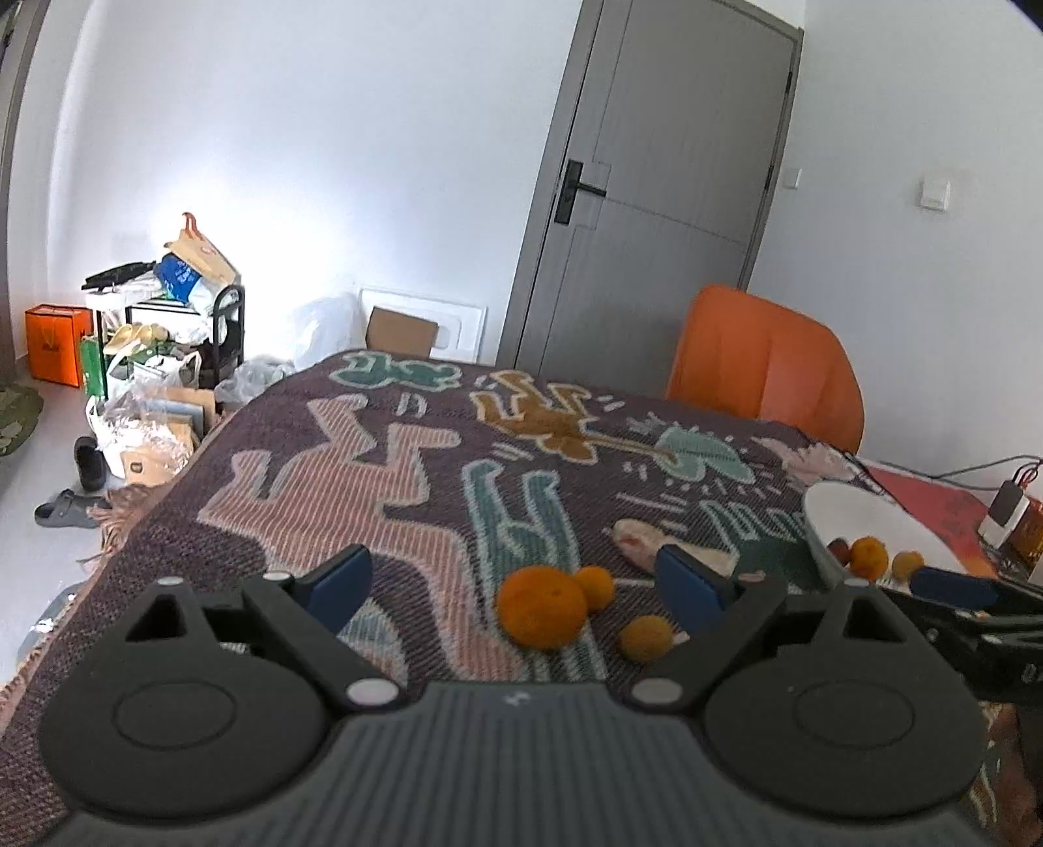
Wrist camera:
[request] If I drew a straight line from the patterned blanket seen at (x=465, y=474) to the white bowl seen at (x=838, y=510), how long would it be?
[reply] 0.332 meters
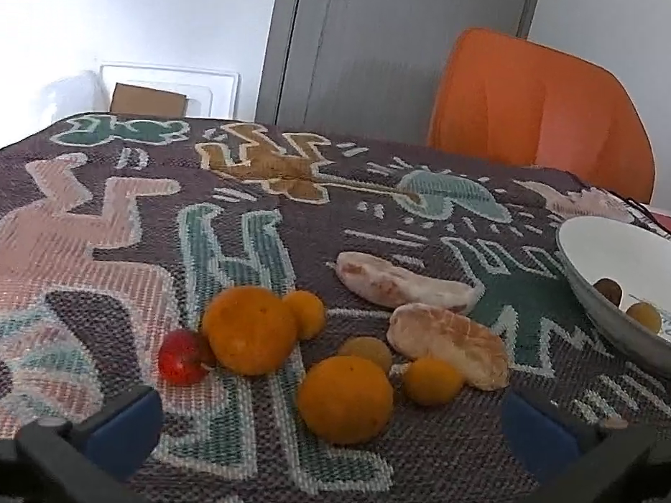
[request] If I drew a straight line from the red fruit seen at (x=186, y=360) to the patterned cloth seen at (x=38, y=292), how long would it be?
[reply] 0.100 meters
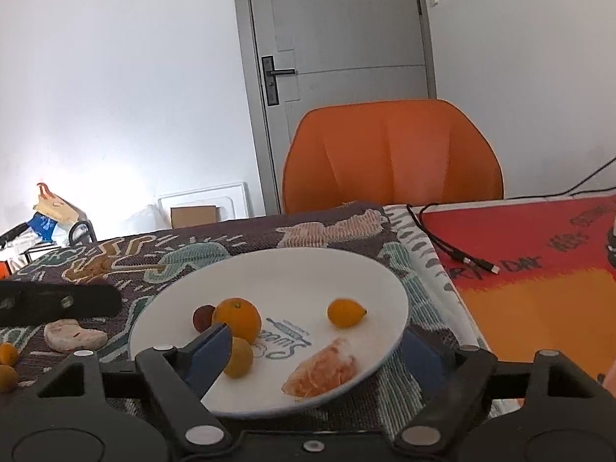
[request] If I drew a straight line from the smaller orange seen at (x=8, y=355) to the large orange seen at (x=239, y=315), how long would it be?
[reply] 0.252 meters
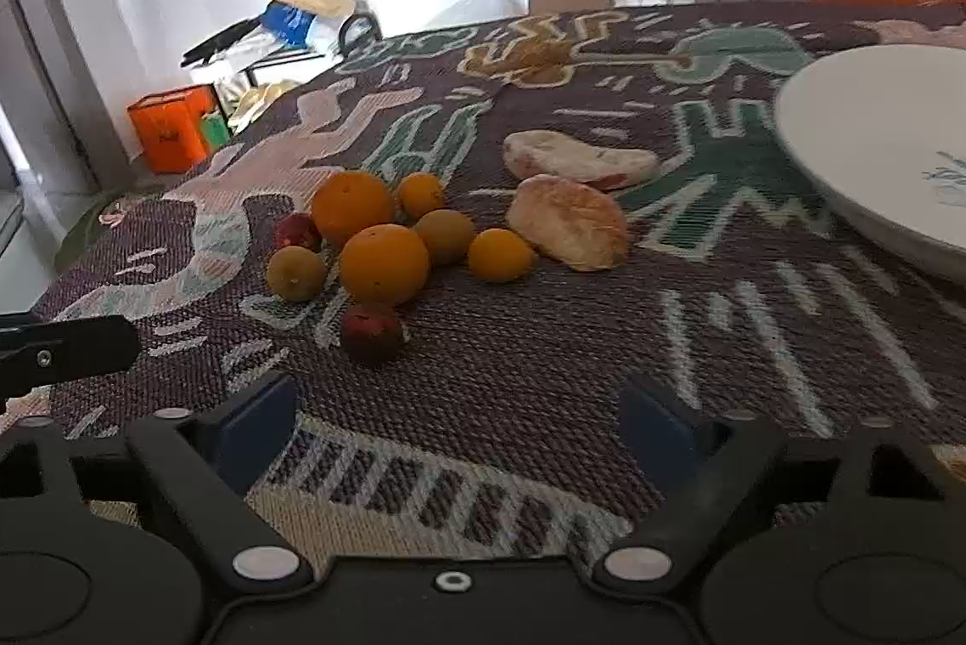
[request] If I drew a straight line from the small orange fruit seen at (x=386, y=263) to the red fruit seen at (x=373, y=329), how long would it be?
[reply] 0.032 meters
